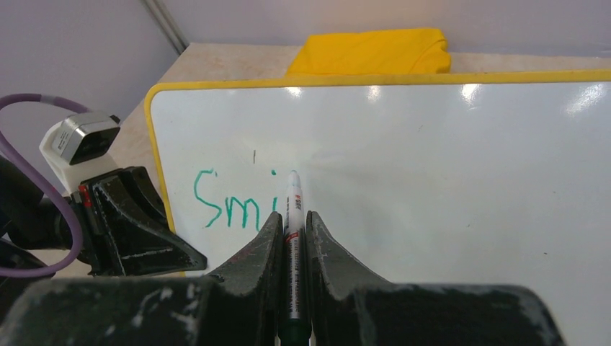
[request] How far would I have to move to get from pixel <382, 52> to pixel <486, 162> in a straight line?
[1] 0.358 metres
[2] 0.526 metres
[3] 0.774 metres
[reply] 1
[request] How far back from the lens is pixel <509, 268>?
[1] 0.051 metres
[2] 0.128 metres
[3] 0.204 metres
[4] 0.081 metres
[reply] 3
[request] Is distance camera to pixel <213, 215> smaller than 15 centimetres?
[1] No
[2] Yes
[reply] 1
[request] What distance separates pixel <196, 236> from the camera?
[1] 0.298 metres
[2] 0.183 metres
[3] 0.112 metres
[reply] 1
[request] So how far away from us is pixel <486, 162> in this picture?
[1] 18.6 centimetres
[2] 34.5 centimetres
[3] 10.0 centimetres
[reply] 1
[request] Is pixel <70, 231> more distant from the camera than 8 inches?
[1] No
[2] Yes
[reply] 2
